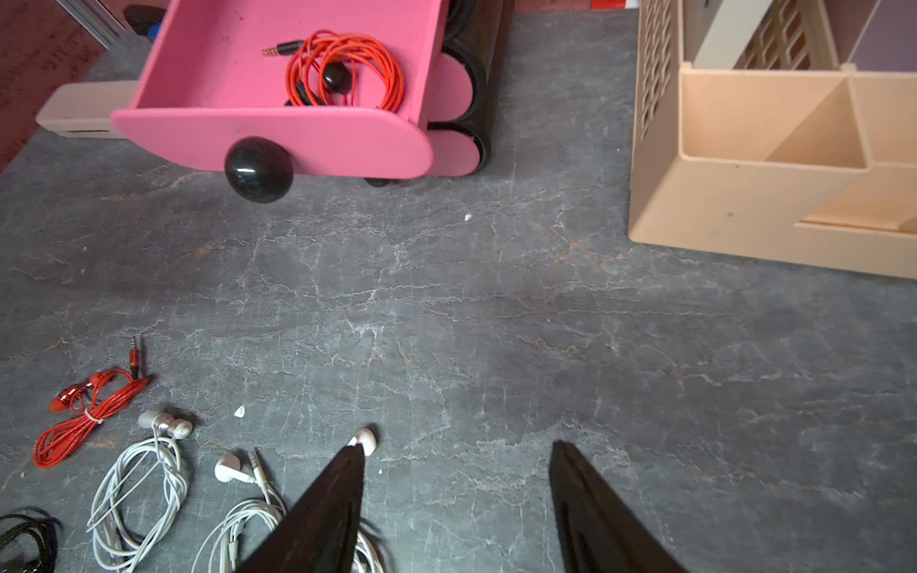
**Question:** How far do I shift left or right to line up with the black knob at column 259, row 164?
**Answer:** From here, 9.4cm to the left.

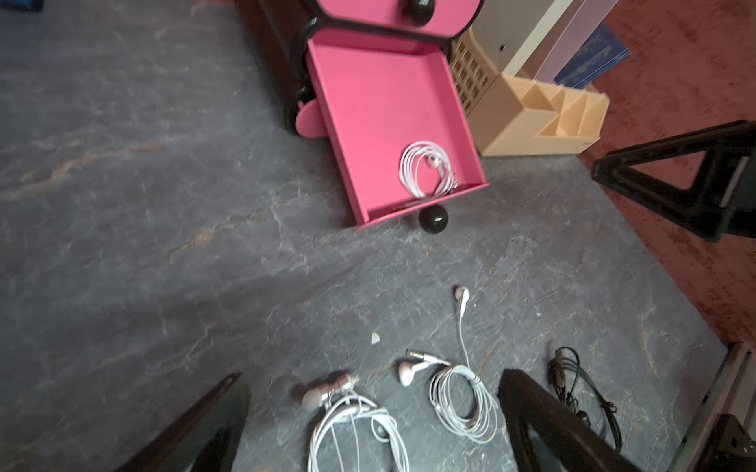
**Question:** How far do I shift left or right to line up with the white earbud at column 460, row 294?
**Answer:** From here, 9.2cm to the right.

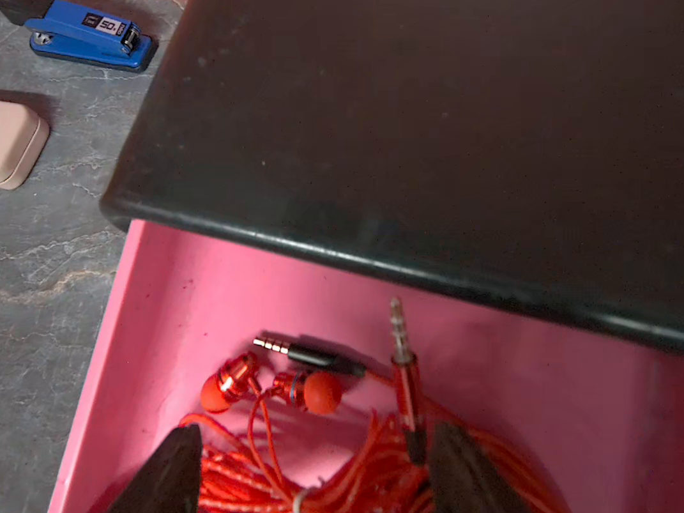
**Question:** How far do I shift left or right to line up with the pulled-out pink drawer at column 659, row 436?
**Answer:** From here, 9.2cm to the right.

